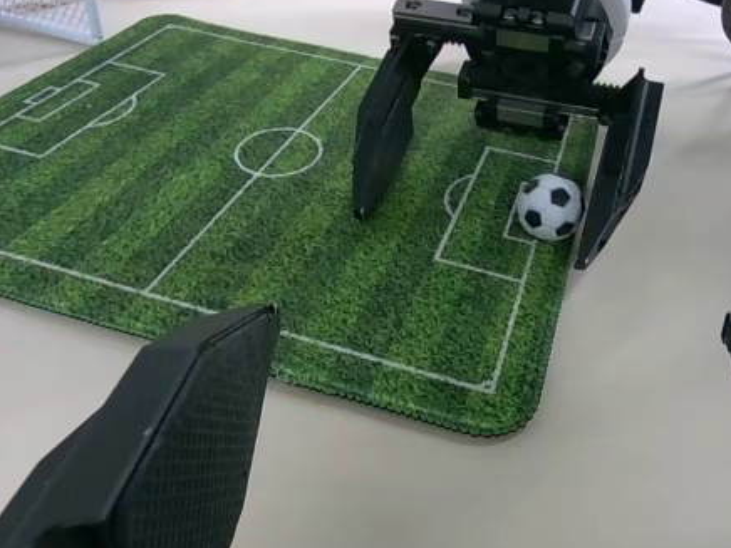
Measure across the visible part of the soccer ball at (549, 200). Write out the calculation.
Physical size ≈ 2.2 cm
Edges: (549, 175), (549, 240)
Apparent size = 240 − 175 = 65 px
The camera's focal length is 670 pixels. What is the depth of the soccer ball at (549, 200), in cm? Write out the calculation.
Depth = focal length × physical size ÷ apparent size = 670 × 2.2 ÷ 65 = 22.7 cm
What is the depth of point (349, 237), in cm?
21.6
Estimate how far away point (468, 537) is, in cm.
14.4
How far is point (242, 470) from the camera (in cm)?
8.7
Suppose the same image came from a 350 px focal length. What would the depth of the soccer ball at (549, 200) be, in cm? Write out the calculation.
Depth = focal length × physical size ÷ apparent size = 350 × 2.2 ÷ 65 = 11.8 cm
